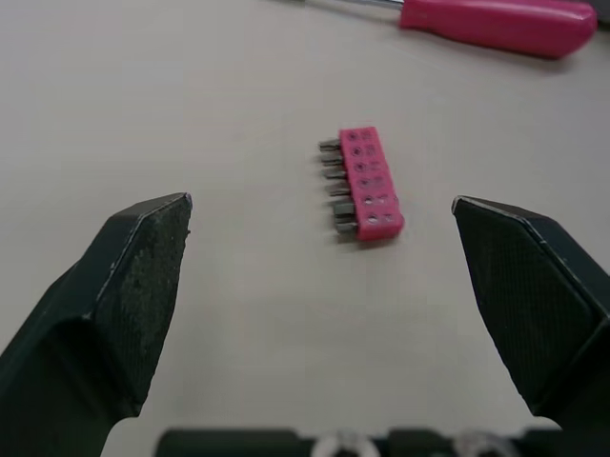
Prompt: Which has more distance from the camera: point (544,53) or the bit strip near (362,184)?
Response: Point (544,53)

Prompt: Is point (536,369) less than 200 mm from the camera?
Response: Yes

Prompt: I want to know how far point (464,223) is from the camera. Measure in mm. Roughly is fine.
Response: 93 mm

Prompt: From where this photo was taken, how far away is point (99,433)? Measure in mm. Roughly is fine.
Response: 61 mm

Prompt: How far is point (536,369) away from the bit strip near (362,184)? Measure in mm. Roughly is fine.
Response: 95 mm

